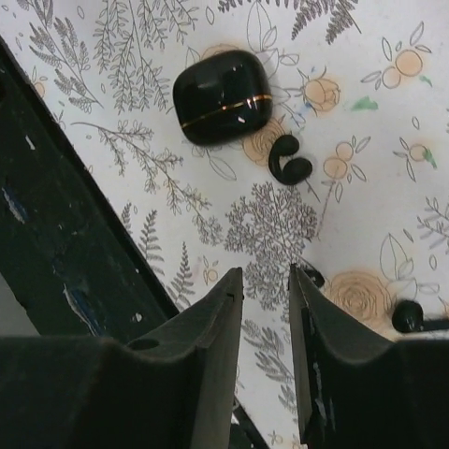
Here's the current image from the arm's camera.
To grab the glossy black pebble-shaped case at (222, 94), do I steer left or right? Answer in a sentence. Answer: Relative to the end effector, the glossy black pebble-shaped case at (222, 94) falls on the left.
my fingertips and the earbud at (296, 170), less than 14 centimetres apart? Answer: Yes.
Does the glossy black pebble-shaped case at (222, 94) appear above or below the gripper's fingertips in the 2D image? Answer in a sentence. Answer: In the 2D image, the glossy black pebble-shaped case at (222, 94) is above the gripper's fingertips.
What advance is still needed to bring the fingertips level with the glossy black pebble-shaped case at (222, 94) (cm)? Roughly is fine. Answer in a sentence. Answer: The approach-axis offset between the TCP and the glossy black pebble-shaped case at (222, 94) is 9 centimetres.
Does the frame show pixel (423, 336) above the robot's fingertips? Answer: No.
